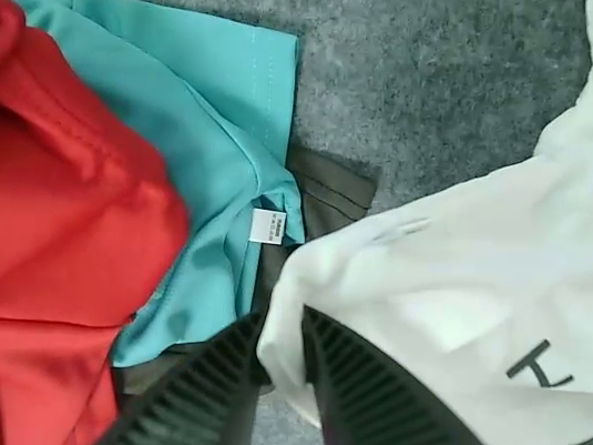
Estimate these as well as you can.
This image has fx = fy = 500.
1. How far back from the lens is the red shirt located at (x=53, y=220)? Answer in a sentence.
The range from the camera to the red shirt located at (x=53, y=220) is 147 millimeters.
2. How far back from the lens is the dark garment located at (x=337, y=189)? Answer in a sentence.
The range from the camera to the dark garment located at (x=337, y=189) is 210 millimeters.
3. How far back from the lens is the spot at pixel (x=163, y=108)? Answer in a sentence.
The range from the camera to the spot at pixel (x=163, y=108) is 189 millimeters.
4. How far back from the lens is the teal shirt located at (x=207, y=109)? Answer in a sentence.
The range from the camera to the teal shirt located at (x=207, y=109) is 197 millimeters.
